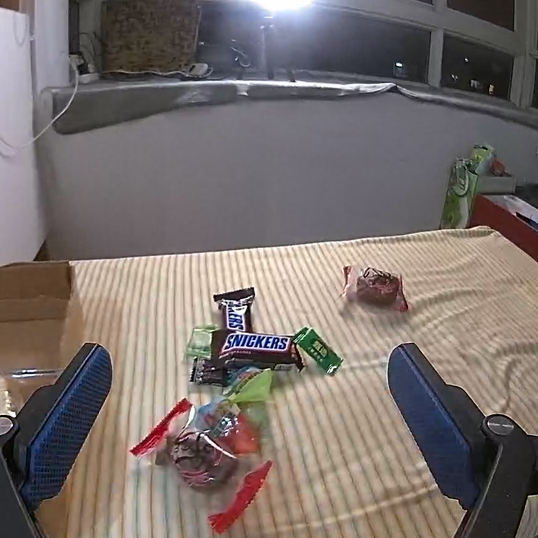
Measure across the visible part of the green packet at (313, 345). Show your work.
True span: about 4.8 cm
Edge pixels: (298, 330), (337, 369)
Span in the image = sqrt((337 - 298)^2 + (369 - 330)^2) = 55 px
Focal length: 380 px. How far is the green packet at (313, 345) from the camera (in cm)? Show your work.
Distance = focal length * true span / span in the image = 380 * 4.8 / 55 = 33.2 cm
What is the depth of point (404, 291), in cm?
40.6
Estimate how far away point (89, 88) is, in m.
0.733
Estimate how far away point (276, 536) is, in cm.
17.4
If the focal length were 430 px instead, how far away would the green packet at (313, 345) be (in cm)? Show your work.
Distance = focal length * true span / span in the image = 430 * 4.8 / 55 = 37.5 cm
